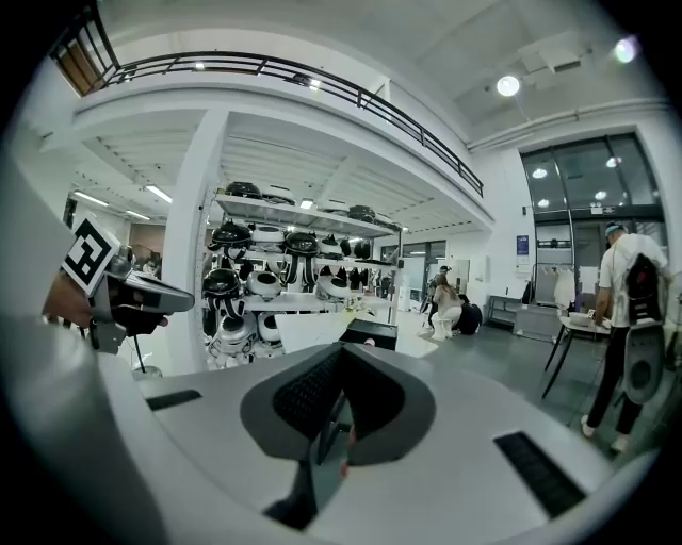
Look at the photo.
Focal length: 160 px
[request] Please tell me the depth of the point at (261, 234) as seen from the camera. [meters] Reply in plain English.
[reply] About 1.24 meters.
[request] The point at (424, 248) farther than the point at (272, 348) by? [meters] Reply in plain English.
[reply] That's about 4.22 meters.
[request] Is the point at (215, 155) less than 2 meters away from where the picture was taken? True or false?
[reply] True.
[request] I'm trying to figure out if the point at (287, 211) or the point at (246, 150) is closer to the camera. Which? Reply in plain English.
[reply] It's the point at (287, 211).
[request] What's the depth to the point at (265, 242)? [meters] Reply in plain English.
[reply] Roughly 1.23 meters from the viewpoint.
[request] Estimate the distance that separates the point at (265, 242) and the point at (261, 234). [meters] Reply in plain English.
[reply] The distance is about 0.08 meters.
